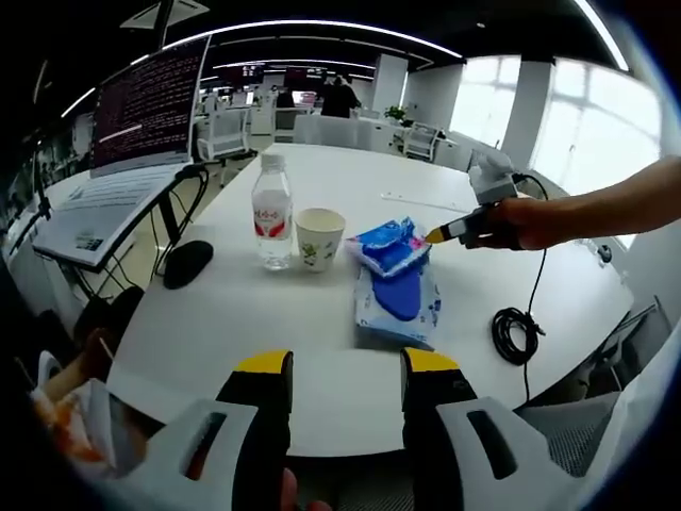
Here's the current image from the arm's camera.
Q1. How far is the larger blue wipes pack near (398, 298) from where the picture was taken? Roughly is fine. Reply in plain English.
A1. Seen from the camera, the larger blue wipes pack near (398, 298) lies at a depth of 31cm.

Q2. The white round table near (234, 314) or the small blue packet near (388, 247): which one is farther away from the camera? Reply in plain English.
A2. Looking at the white round table near (234, 314) and the small blue packet near (388, 247), the one further back is the small blue packet.

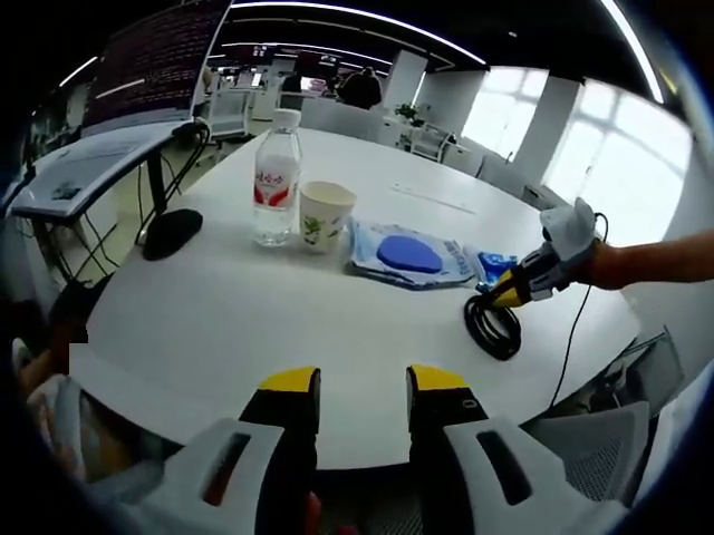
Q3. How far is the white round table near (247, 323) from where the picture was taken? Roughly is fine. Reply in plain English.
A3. Seen from the camera, the white round table near (247, 323) lies at a depth of 21cm.

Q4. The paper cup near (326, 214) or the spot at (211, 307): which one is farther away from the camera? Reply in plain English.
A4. Looking at the paper cup near (326, 214) and the spot at (211, 307), the one further back is the paper cup near (326, 214).

